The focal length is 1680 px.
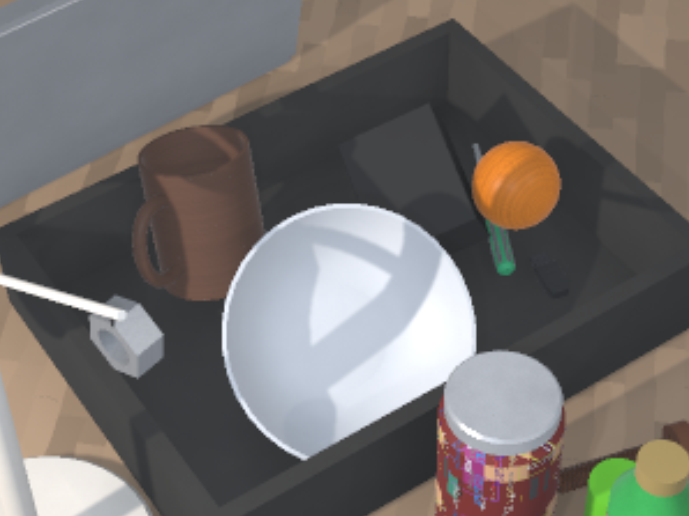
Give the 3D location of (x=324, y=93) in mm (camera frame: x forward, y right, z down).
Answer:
(1263, -15, -124)

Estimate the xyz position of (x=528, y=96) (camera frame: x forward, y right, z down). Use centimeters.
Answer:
(125.2, 13.7, -12.1)

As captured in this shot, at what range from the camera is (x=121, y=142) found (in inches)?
52.24

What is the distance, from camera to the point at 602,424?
1140 mm

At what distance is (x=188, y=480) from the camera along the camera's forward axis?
102.4 cm

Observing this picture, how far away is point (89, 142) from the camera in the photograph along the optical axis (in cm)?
129.7

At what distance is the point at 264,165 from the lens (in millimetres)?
1275

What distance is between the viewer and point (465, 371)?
1.001 meters

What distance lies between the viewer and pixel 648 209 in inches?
46.24

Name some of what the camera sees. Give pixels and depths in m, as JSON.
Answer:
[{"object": "laptop", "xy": [107, 54], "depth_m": 1.226}, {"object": "jar", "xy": [498, 459], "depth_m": 0.979}, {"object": "mug", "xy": [197, 209], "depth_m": 1.124}]

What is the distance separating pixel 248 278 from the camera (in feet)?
3.634
